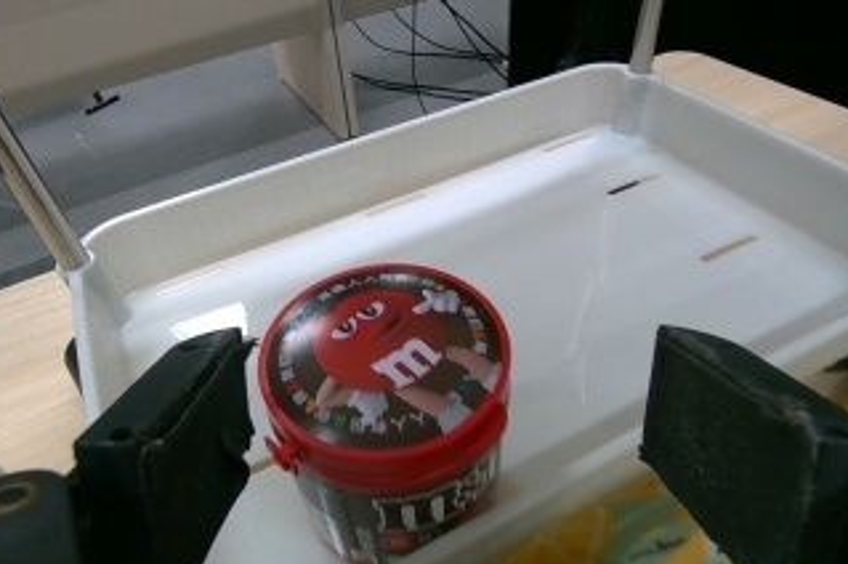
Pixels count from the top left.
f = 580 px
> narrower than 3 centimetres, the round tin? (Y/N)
N
